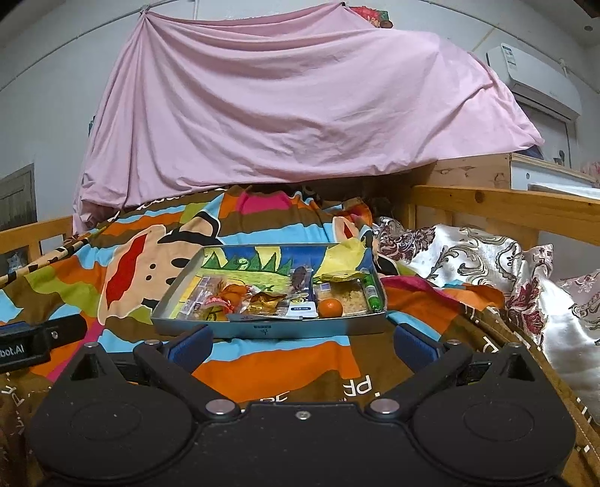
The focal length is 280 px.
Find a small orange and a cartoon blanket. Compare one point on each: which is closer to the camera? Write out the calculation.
Small orange: at (330, 308), depth ≈ 36.2 cm
Cartoon blanket: at (150, 262), depth ≈ 55.0 cm
Compare the depths: 36.2 < 55.0
Closer to the camera: small orange
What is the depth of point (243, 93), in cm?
74.9
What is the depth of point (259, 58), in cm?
71.4
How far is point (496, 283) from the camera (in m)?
0.314
